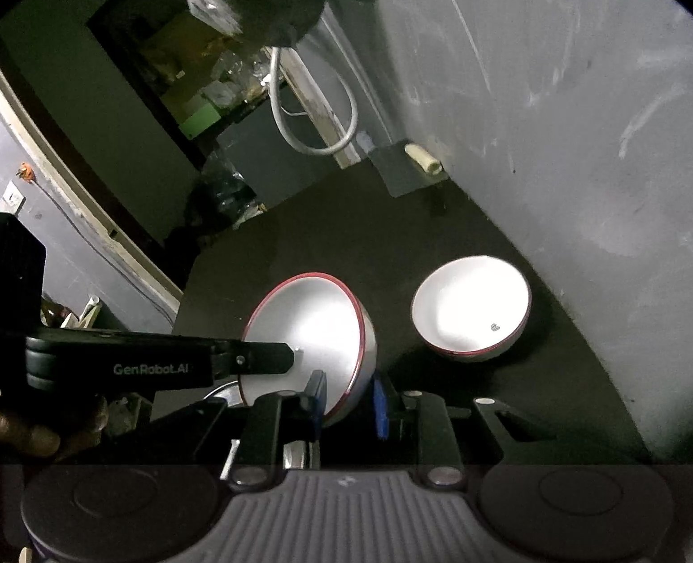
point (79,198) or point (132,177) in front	Point (79,198).
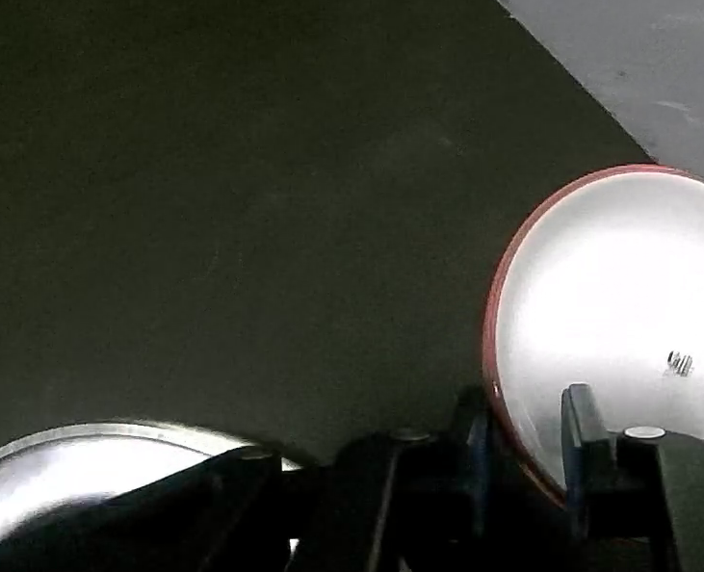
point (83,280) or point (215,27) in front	Point (83,280).
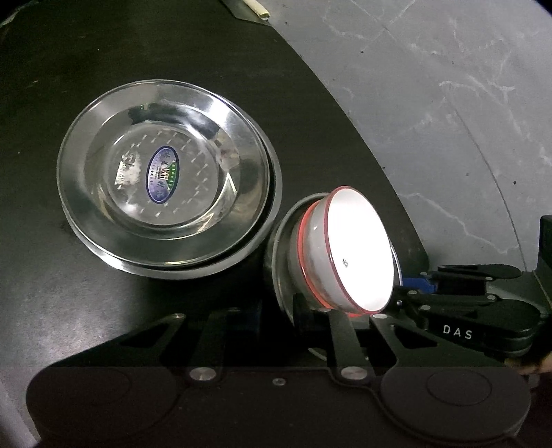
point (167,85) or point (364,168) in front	Point (167,85).
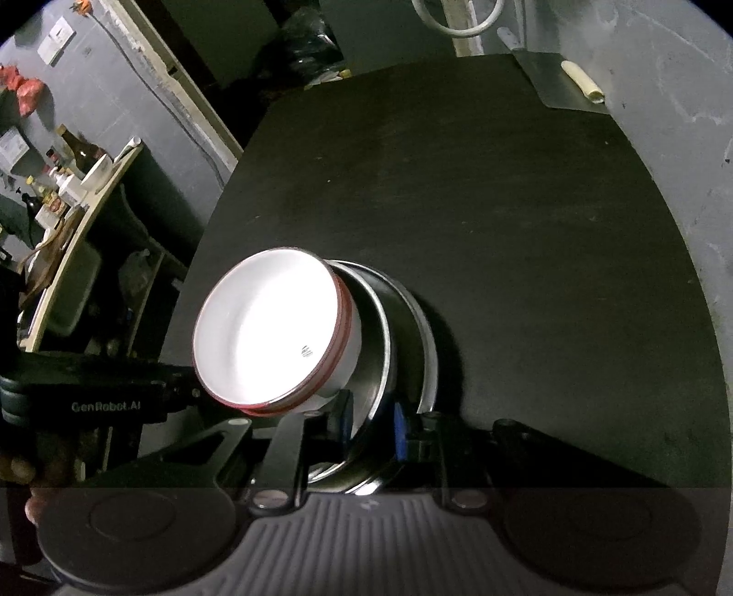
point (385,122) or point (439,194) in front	Point (439,194).
